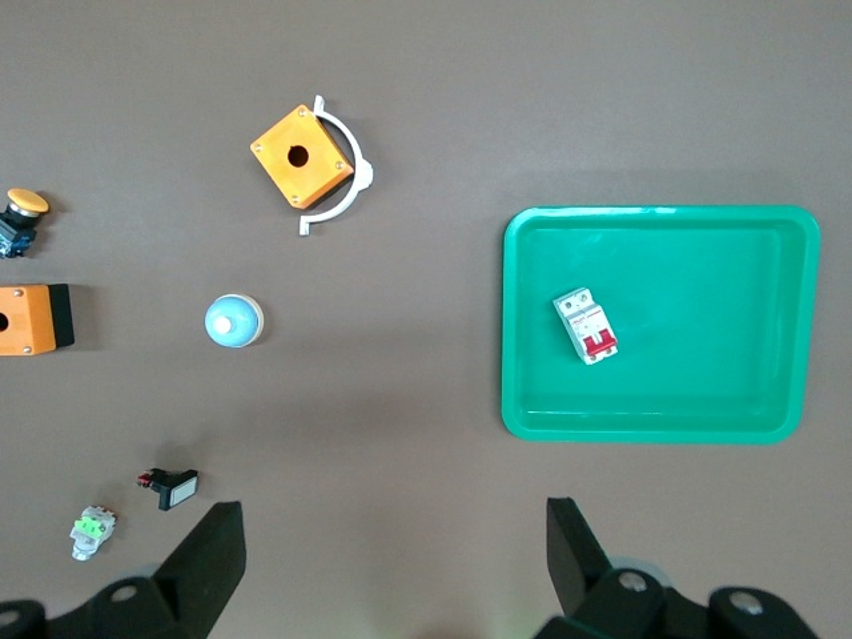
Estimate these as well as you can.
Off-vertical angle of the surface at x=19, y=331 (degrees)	86
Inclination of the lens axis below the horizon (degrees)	81
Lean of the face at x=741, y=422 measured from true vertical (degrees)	43
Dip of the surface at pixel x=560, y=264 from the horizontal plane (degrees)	0
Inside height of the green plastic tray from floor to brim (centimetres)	2.6
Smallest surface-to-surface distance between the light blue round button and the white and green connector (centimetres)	28.5
